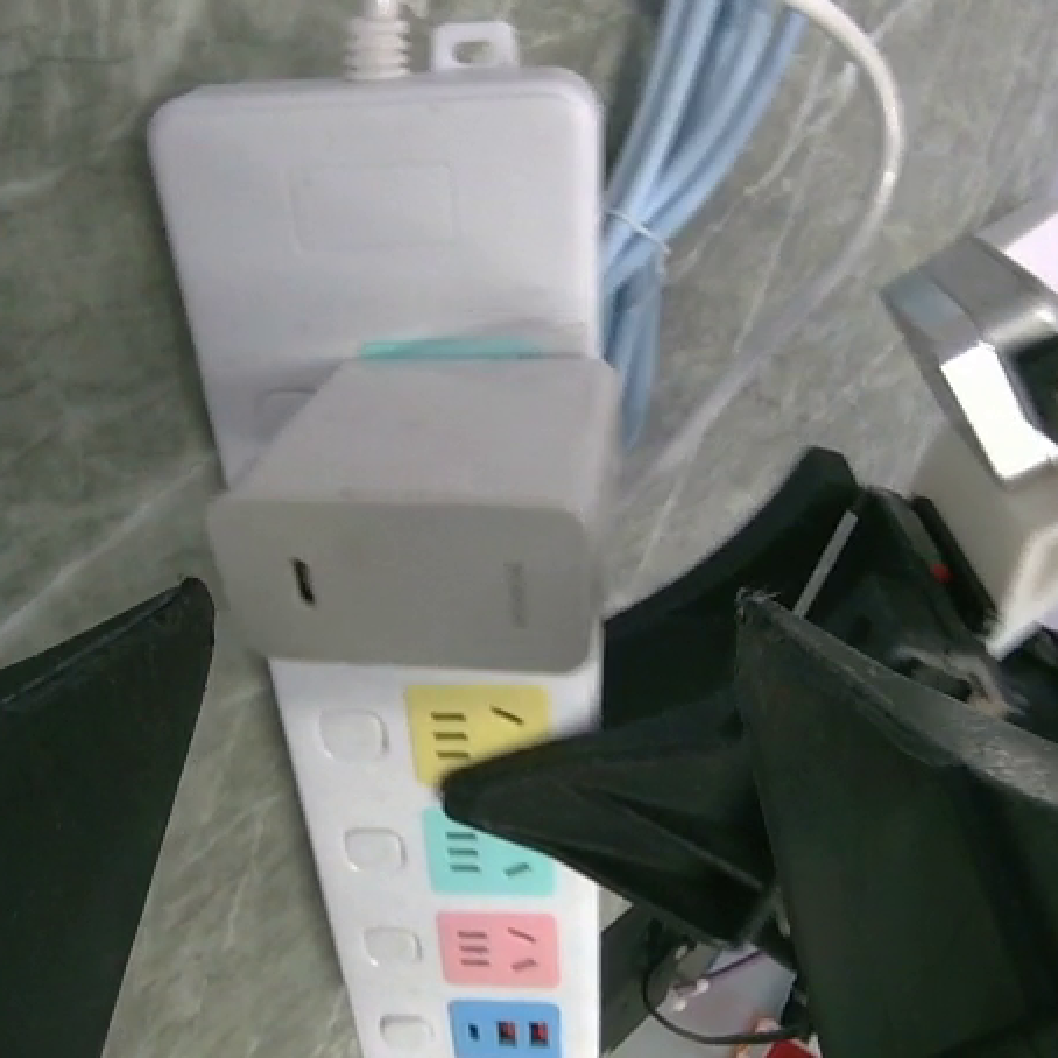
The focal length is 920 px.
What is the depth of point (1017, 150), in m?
0.554
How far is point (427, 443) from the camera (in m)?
0.136
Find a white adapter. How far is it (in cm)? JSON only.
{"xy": [420, 523], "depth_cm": 12.2}
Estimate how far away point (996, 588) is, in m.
0.183
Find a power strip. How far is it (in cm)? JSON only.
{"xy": [467, 935], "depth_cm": 25.5}
